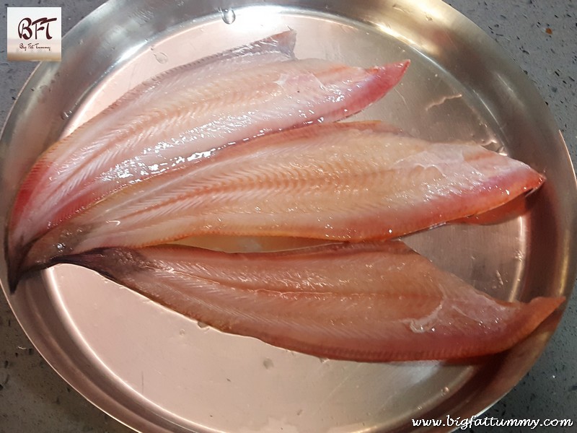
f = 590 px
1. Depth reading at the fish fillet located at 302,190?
That's 9.9 inches.
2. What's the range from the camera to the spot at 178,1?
That's 11.9 inches.
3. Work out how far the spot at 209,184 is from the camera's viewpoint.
Close to 10.0 inches.
